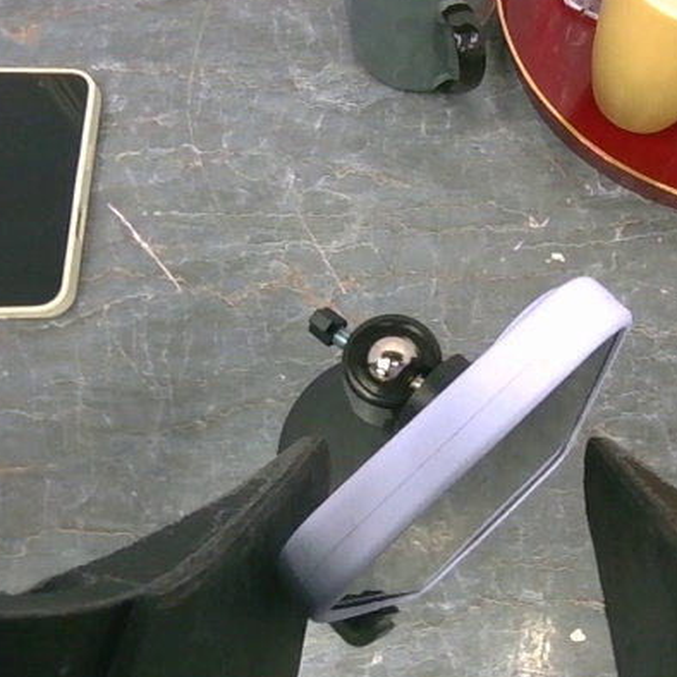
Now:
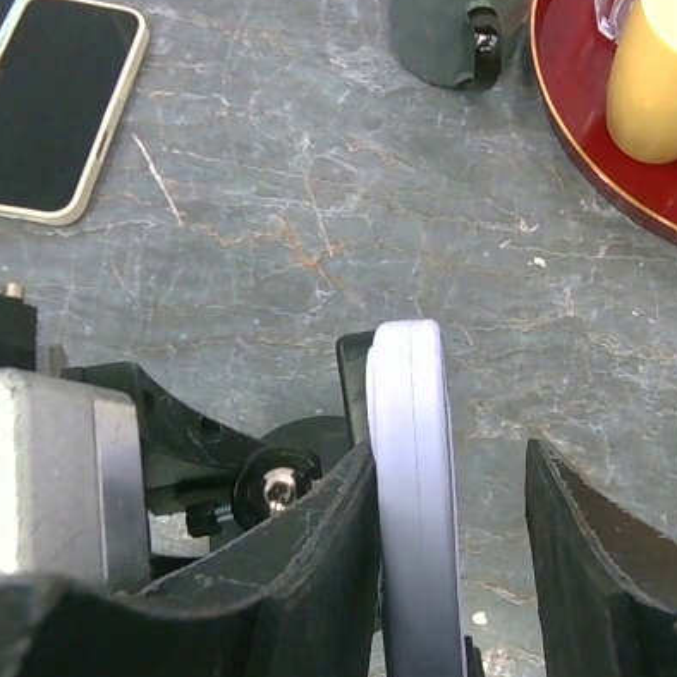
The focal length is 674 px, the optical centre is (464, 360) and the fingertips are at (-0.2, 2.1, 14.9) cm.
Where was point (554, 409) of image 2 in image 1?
[605, 407]
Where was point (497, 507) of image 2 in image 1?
[569, 519]
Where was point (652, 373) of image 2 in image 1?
out of view
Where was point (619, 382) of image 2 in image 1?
[663, 365]
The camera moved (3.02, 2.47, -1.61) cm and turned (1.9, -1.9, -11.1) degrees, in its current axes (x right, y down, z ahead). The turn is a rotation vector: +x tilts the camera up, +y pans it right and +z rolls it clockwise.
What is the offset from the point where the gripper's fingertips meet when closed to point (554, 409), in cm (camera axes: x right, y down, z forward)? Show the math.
Same point in image 1: (605, 407)
Lens distortion: small
With the camera's turn undone = (605, 407) rotated by (-1.9, 1.9, 11.1) degrees = (615, 459)
Disparity in x = 615 − 554 = 61 px
Pixels from centre = 615 − 464 = 151 px
Depth = (focal length × move right − pixels from centre × move ahead) / disparity = (674 × 3.02 − 151 × (-1.61)) / 61 = (2035.48 − (-243.11)) / 61 = 2278.59 / 61 = 37.4 cm
Right of the camera = (x − centre x) × depth / focal length = (554 − 464) × 37.4 / 674 = 5.0 cm
Down from the camera = (y − centre y) × depth / focal length = (409 − 360) × 37.4 / 674 = 2.7 cm
From the fingertips = (right, down, depth) − fingertips = (5.0, 2.7, 37.4) − (-0.2, 2.1, 14.9) = (5.2, 0.6, 22.5) cm
Between the fingers? no
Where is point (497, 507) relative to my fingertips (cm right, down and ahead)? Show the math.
Same point in image 1: (569, 519)
Lens distortion: small
With the camera's turn undone = (569, 519) rotated by (-1.9, 1.9, 11.1) degrees = (558, 563)
Disparity in x = 558 − 497 = 61 px
Pixels from centre = 558 − 464 = 94 px
Depth = (focal length × move right − pixels from centre × move ahead) / disparity = (674 × 3.02 − 94 × (-1.61)) / 61 = (2035.48 − (-151.34)) / 61 = 2186.82 / 61 = 35.8 cm
Right of the camera = (x − centre x) × depth / focal length = (497 − 464) × 35.8 / 674 = 1.8 cm
Down from the camera = (y − centre y) × depth / focal length = (507 − 360) × 35.8 / 674 = 7.8 cm
From the fingertips = (right, down, depth) − fingertips = (1.8, 7.8, 35.8) − (-0.2, 2.1, 14.9) = (2.0, 5.7, 20.9) cm
Between the fingers? no
